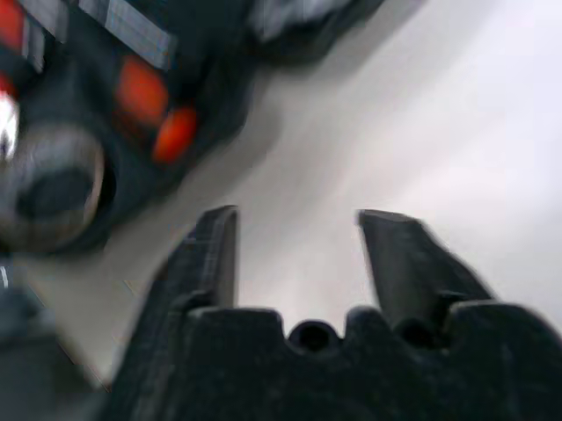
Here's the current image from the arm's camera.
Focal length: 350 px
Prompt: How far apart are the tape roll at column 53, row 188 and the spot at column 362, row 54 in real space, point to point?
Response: That's roughly 16.6 cm.

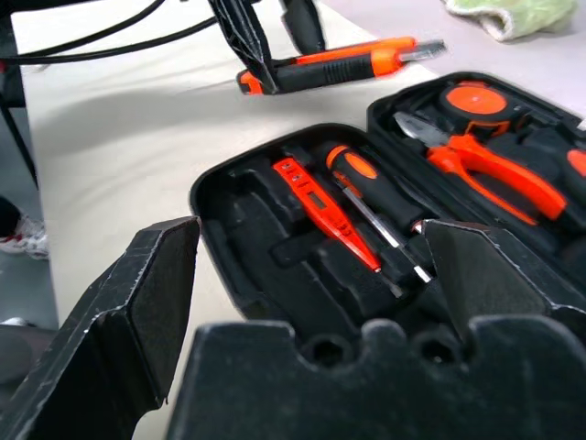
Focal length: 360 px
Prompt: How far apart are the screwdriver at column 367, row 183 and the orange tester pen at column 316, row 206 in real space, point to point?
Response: That's roughly 3.9 cm.

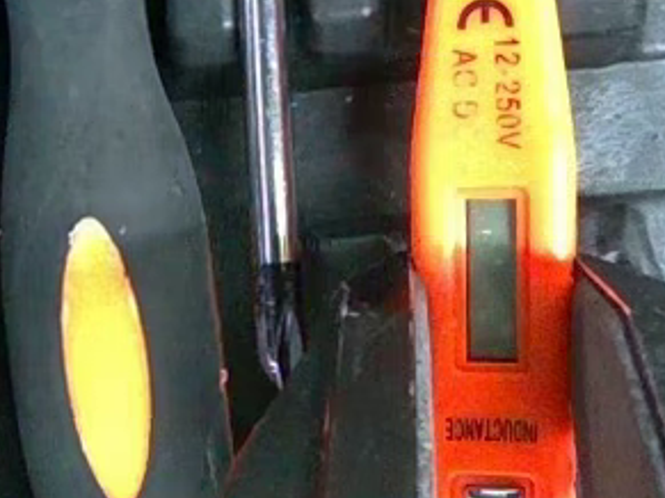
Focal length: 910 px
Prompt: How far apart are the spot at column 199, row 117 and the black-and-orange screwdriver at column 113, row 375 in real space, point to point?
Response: That's roughly 3.2 cm.

